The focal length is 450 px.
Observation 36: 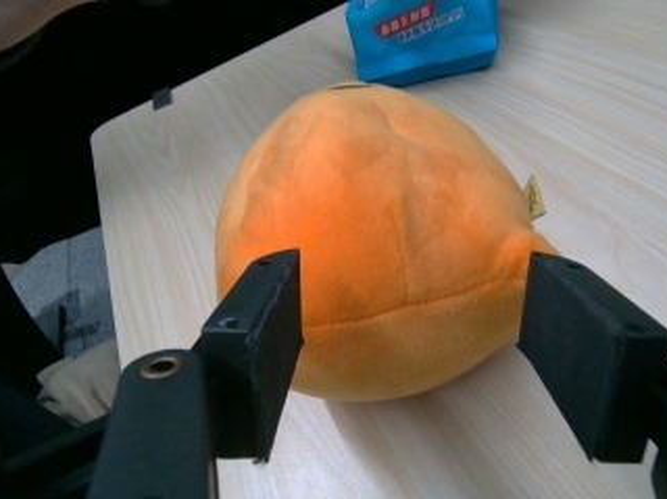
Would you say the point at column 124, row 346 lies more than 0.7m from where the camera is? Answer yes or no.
No
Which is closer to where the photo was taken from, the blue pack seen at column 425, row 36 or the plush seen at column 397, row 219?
plush
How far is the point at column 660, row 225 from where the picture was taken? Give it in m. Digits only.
0.21
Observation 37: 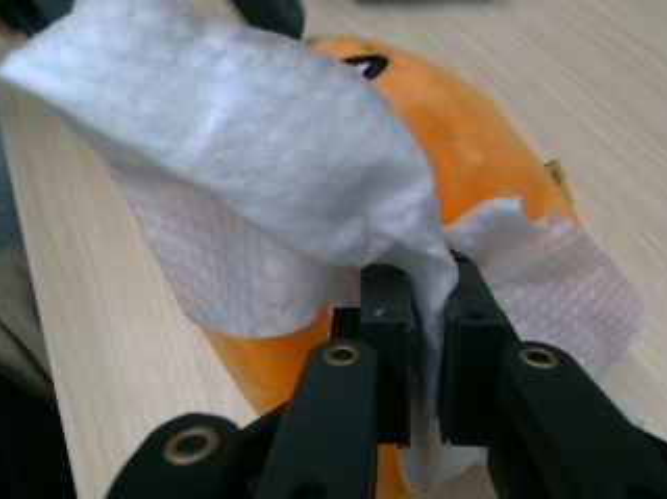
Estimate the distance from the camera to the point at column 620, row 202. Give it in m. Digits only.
0.21
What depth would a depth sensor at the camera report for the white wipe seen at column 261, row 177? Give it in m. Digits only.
0.08
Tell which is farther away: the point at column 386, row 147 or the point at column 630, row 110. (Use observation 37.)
point at column 630, row 110
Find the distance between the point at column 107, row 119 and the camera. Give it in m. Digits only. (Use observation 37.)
0.07
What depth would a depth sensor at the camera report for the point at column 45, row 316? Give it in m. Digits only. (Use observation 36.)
1.40
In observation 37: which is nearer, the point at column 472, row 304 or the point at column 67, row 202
point at column 472, row 304
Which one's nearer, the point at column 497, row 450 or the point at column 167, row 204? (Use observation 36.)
point at column 497, row 450
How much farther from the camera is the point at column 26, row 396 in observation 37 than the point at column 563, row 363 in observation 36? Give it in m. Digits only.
0.20
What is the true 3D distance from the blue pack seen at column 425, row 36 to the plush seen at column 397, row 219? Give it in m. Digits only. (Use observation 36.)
0.27
